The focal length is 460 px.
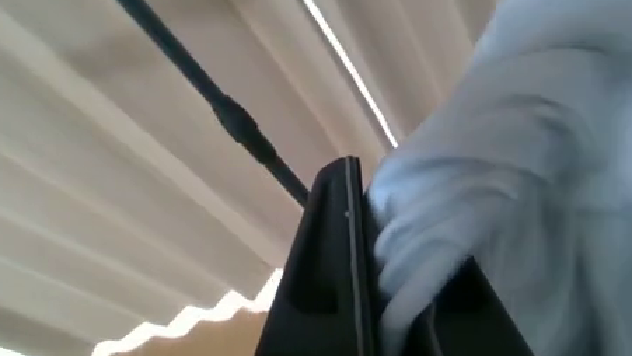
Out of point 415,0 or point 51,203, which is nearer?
point 415,0

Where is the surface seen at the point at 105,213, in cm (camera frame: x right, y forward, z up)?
(-43.6, 95.8, -7.5)

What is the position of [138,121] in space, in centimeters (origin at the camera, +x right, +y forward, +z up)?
(-30.2, 78.8, 9.6)

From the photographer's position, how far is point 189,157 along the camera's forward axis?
0.861 m

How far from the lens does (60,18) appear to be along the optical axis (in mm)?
638

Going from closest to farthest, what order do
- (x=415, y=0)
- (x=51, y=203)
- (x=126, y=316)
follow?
(x=415, y=0) < (x=51, y=203) < (x=126, y=316)

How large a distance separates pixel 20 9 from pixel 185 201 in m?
0.448

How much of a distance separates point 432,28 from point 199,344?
1.080 meters

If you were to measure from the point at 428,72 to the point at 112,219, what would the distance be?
27.64 inches

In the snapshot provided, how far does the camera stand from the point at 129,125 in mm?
792

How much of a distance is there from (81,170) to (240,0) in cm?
45.4

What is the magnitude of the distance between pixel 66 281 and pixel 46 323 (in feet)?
0.818

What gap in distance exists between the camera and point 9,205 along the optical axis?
910mm

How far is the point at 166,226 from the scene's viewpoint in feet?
3.313

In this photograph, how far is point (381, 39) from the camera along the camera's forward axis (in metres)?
0.707

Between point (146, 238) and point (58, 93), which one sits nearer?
point (58, 93)

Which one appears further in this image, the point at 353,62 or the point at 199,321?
the point at 199,321

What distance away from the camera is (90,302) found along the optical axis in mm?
1221

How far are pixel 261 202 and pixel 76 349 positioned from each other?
904 millimetres

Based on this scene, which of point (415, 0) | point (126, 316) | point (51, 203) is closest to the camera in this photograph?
point (415, 0)

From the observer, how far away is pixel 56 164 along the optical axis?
0.840 metres

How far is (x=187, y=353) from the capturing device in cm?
132.6

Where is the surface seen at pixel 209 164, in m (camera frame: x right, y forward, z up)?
(-0.203, 0.882, 0.025)
